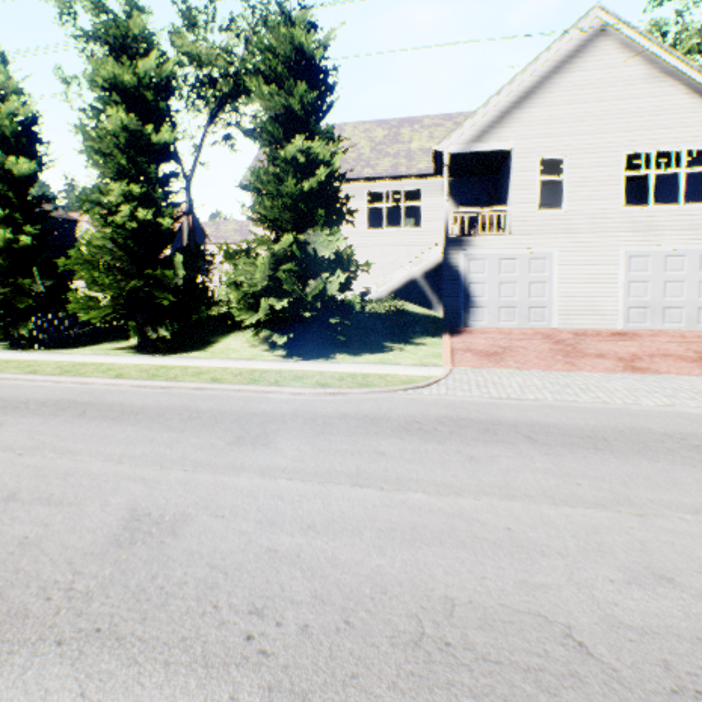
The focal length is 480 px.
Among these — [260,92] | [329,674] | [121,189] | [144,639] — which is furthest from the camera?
[121,189]

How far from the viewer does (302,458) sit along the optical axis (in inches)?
275

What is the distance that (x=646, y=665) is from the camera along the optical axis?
3540 millimetres

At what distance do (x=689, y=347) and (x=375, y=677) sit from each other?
1584 cm

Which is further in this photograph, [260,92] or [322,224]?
[322,224]

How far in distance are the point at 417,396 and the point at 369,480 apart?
14.4 ft

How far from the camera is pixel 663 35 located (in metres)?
27.8

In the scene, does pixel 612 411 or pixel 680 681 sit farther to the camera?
pixel 612 411

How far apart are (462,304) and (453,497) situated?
553 inches

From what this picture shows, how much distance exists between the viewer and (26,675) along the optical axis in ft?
10.7

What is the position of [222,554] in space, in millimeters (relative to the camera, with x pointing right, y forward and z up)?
(-1211, 4633, -1875)

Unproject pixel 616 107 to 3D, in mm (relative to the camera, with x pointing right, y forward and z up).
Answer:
(9366, 17029, 8667)

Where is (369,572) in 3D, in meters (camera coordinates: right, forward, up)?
(0.14, 4.42, -1.90)

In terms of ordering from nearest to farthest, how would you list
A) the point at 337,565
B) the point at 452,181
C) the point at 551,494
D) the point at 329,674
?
the point at 329,674 < the point at 337,565 < the point at 551,494 < the point at 452,181

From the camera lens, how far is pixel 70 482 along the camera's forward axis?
6.05 meters

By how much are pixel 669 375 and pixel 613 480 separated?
7.93 meters

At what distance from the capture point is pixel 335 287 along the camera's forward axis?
13745 mm

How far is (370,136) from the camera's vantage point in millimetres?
26600

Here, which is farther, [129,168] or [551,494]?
[129,168]

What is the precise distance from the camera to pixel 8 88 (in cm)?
1607

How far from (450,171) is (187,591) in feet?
68.9

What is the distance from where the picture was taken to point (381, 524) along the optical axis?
206 inches

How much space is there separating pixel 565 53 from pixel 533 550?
18515mm
